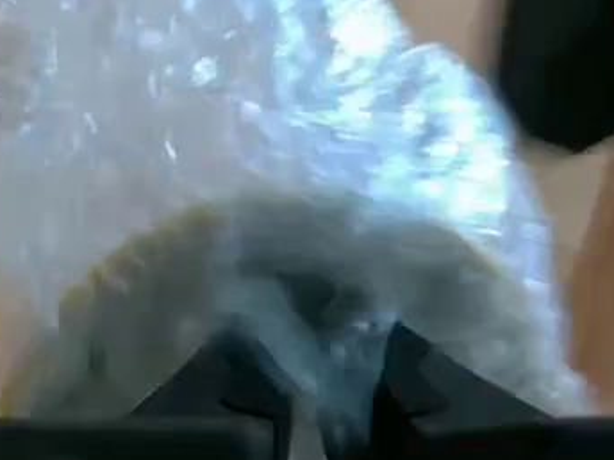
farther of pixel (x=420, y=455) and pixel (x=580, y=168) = Pixel (x=580, y=168)
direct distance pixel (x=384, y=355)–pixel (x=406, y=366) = 0.4 centimetres
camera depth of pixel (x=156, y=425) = 3.5 centimetres
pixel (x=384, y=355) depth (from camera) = 7.4 centimetres
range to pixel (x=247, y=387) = 6.4 centimetres
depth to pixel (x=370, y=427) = 6.9 centimetres
